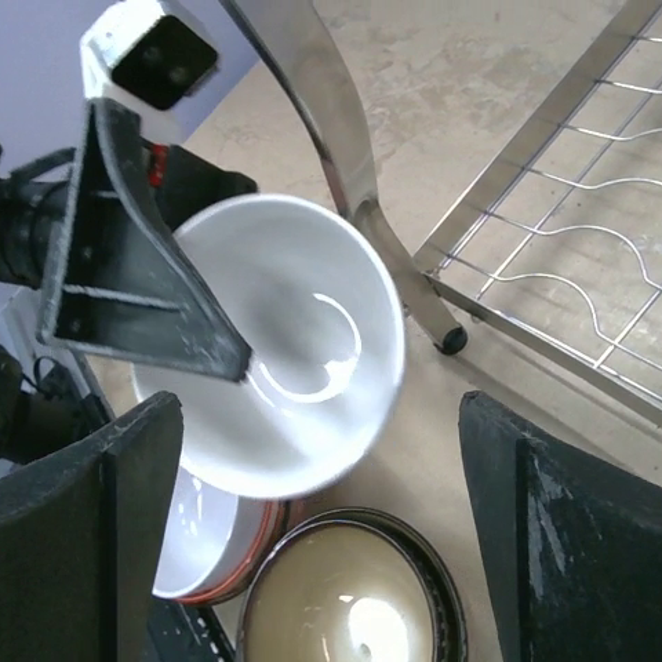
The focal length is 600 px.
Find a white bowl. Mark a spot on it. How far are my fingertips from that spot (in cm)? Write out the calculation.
Where the fingertips would meet: pixel (320, 402), depth ≈ 15.0 cm
White bowl: pixel (284, 428), depth ≈ 24.1 cm
Forward = object depth - fingertip depth = 24.1 - 15.0 = 9.1 cm
Right of the fingertips ≈ -1.5 cm
Down from the fingertips ≈ 2.0 cm
Total distance = sqrt(forward^2 + right^2 + down^2) = sqrt(9.1^2 + (-1.5)^2 + 2.0^2) = 9.4 cm
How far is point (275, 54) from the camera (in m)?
0.177
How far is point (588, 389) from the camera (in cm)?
35.2
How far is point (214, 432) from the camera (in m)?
0.238
